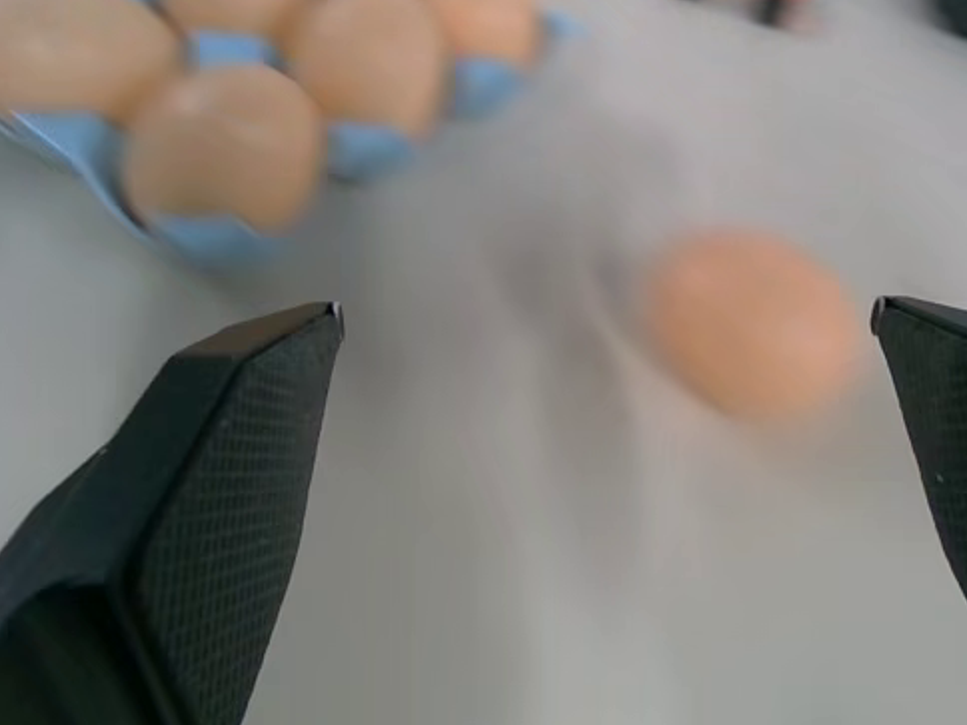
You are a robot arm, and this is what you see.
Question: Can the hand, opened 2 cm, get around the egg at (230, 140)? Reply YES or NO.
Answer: NO

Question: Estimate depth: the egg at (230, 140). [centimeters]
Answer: About 17.8 cm

